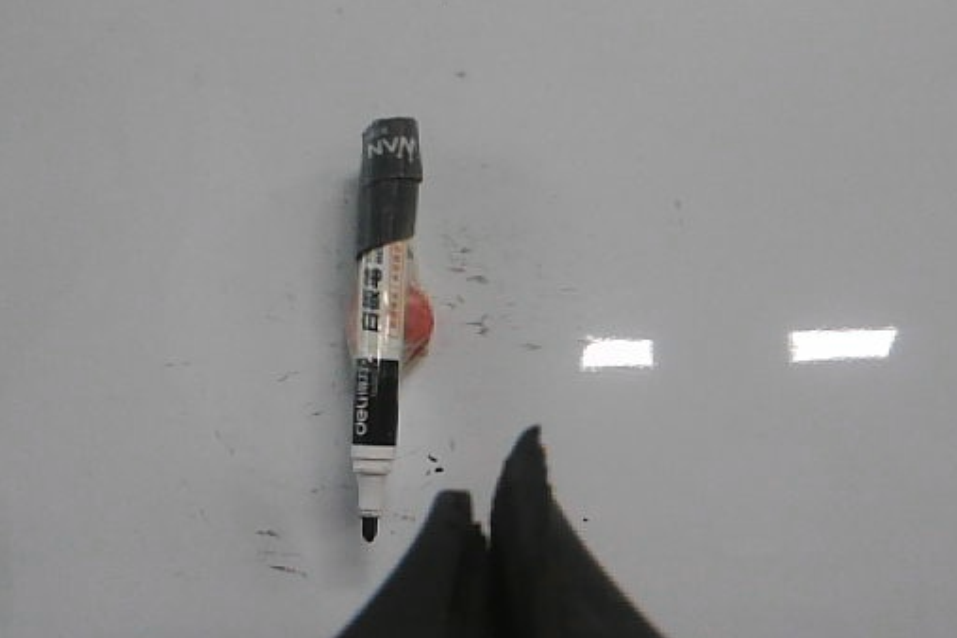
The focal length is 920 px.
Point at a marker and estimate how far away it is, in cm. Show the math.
Position in the image: (389, 178)
Endpoints: (362, 519), (395, 118)
Size in pixels = √((395 − 362)² + (519 − 118)²) = 402 px
Physical size ≈ 13.2 cm
Distance from the camera = focal length × physical size / size in pixels = 920 × 13.2 / 402 = 30.2 cm
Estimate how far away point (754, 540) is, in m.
0.316
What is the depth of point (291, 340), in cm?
32.8
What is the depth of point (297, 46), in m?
0.338
